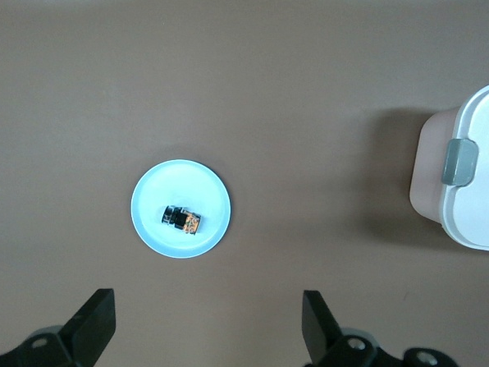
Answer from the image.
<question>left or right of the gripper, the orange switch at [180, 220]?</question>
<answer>left</answer>
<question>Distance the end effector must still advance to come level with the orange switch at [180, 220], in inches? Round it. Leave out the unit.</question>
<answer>16</answer>
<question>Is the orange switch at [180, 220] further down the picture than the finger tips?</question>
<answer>no</answer>
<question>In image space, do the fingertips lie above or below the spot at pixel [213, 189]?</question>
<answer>below</answer>
